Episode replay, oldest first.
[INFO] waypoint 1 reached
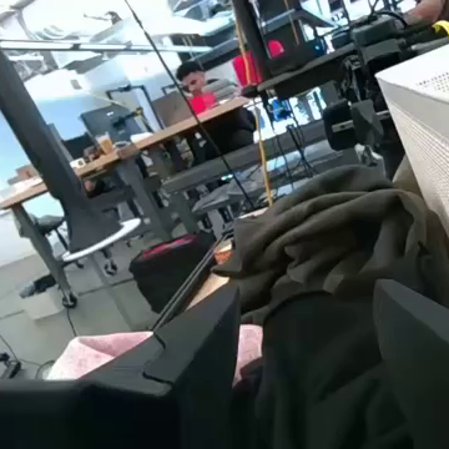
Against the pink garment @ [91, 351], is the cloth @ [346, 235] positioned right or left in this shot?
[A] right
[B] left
[A] right
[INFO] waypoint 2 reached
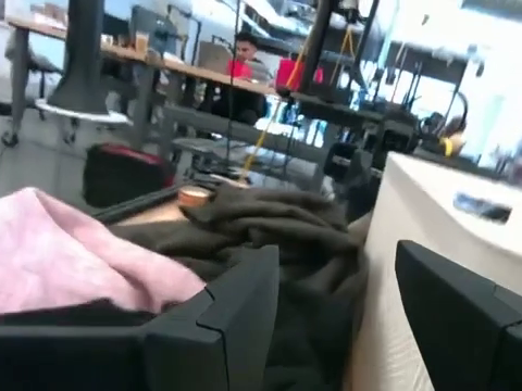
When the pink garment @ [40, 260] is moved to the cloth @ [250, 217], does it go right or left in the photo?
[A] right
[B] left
[A] right
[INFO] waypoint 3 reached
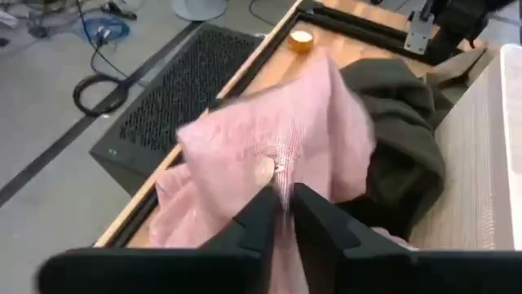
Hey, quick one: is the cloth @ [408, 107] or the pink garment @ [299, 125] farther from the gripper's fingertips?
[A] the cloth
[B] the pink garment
[A] the cloth
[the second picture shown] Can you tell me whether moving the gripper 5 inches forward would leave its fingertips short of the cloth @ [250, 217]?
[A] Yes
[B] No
[A] Yes
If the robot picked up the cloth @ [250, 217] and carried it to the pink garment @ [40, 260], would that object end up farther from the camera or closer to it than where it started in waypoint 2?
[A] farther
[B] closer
[B] closer
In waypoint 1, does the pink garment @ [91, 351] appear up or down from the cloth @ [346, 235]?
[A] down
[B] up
[A] down
